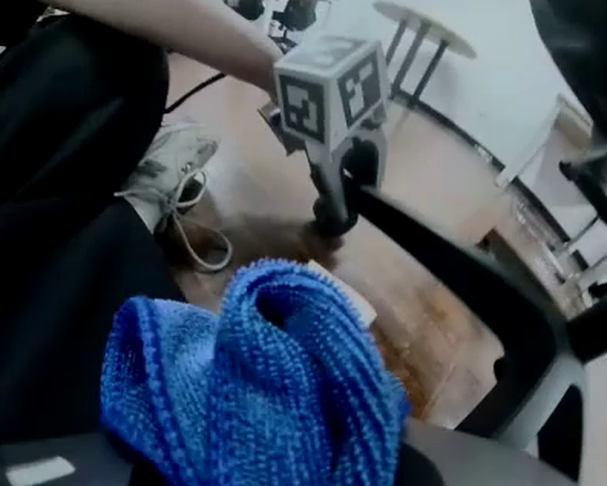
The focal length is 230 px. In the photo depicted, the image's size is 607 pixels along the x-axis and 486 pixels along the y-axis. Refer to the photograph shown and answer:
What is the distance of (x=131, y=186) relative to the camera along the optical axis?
0.21 m

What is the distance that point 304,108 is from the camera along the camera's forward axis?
0.603ft

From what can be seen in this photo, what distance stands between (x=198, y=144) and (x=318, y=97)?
20.3cm

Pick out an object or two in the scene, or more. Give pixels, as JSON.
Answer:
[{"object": "bunched blue cloth", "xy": [258, 391]}]

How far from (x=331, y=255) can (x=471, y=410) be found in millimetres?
307

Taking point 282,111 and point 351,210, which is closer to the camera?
point 282,111

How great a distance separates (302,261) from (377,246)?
0.15 metres

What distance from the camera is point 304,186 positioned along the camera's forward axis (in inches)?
17.70

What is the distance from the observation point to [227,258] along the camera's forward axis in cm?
27.5

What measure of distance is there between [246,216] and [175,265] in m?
0.13

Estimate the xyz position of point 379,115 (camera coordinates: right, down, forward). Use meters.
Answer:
(0.074, -0.126, 0.215)

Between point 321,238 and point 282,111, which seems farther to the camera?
point 321,238

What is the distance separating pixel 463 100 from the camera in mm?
1929

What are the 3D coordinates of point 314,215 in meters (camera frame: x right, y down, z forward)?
(0.018, -0.043, 0.365)

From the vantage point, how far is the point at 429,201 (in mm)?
614

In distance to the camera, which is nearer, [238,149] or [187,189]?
[187,189]

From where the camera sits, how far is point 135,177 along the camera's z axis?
220 millimetres

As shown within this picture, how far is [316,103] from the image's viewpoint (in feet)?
0.56
